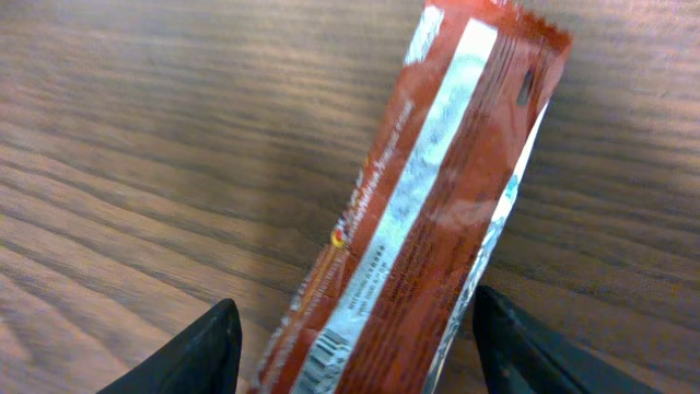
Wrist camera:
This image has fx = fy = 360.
Please report the distance between the fingertips and the packet at (361, 340). Reply in plain English.
=> The separation between the fingertips and the packet at (361, 340) measures 1.5cm.
